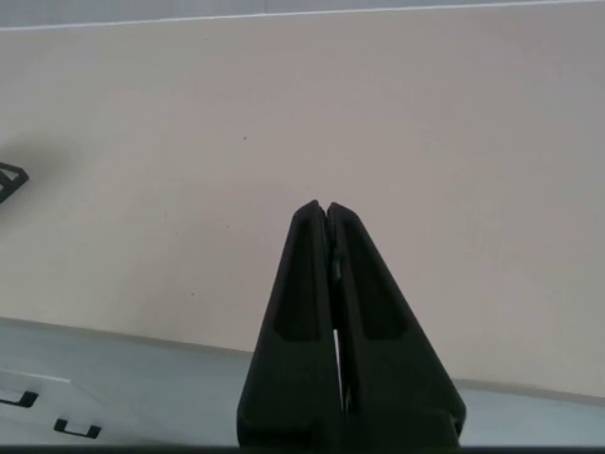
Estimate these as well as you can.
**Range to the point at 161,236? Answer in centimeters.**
40.0 cm

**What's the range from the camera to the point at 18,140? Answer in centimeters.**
52.3 cm

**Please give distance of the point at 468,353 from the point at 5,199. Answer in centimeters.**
49.7 cm

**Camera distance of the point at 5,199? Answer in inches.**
18.1 in

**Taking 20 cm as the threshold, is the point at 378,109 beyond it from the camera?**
yes

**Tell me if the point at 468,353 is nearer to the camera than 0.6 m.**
yes

